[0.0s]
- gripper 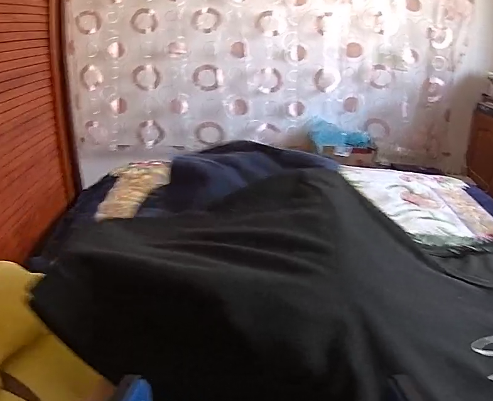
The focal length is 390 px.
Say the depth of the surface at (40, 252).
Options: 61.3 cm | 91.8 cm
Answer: 91.8 cm
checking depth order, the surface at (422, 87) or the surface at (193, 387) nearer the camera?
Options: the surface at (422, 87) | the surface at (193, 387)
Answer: the surface at (193, 387)
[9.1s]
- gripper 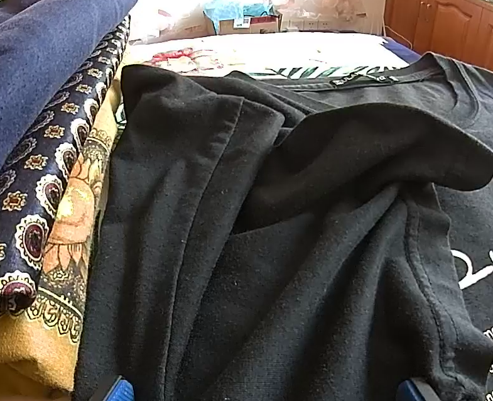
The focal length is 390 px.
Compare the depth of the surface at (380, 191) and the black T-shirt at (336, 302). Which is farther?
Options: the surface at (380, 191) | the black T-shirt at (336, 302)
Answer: the surface at (380, 191)
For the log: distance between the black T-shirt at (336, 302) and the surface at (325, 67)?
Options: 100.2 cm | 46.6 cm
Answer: 100.2 cm
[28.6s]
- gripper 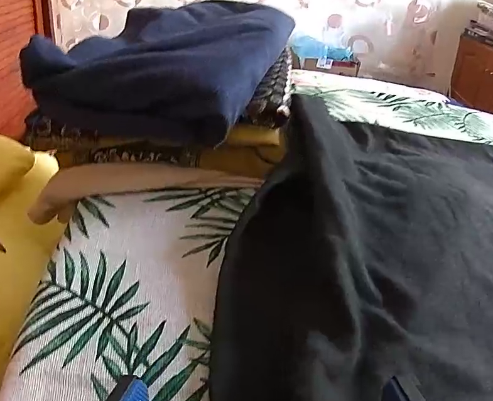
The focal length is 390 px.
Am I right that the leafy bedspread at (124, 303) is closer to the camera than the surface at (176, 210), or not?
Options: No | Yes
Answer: Yes
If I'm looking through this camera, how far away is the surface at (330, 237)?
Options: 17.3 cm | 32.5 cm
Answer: 17.3 cm
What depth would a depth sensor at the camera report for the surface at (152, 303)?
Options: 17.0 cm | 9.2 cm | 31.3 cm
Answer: 17.0 cm
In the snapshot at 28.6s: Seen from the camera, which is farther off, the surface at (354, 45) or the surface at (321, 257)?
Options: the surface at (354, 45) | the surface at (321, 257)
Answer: the surface at (354, 45)
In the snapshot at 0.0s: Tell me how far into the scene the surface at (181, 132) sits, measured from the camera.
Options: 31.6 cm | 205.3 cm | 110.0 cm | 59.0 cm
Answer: 205.3 cm
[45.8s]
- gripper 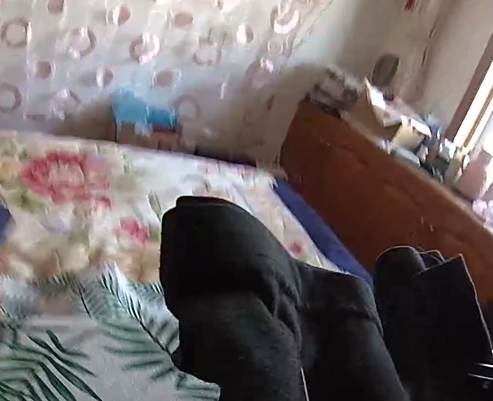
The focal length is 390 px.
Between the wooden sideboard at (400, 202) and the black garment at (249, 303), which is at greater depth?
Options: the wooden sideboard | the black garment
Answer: the wooden sideboard
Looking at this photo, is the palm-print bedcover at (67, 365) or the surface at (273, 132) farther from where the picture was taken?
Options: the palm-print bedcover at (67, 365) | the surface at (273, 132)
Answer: the surface at (273, 132)
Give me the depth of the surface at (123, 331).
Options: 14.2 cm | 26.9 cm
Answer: 26.9 cm
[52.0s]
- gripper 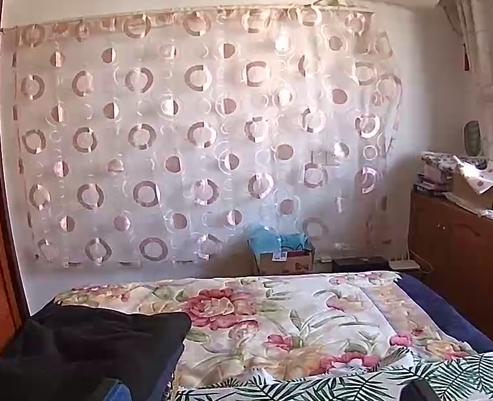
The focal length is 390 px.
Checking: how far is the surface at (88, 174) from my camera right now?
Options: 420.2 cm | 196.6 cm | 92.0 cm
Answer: 196.6 cm
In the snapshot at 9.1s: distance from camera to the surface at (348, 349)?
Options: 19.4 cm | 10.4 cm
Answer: 10.4 cm
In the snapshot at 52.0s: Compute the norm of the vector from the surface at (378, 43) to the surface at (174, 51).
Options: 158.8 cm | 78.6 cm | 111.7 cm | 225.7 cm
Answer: 111.7 cm
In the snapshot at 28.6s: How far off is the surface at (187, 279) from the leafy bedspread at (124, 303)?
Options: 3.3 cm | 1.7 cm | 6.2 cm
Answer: 3.3 cm
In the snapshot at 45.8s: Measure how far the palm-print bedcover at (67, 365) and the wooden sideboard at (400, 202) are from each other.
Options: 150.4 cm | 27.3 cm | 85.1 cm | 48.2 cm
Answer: 150.4 cm
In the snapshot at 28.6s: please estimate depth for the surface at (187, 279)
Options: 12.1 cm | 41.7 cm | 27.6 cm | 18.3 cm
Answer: 18.3 cm
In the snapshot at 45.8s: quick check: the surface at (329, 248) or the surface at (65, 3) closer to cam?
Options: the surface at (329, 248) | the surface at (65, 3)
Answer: the surface at (329, 248)
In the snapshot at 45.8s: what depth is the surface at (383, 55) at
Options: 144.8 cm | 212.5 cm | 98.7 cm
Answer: 212.5 cm
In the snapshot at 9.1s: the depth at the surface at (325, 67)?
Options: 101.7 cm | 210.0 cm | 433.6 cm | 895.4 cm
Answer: 101.7 cm
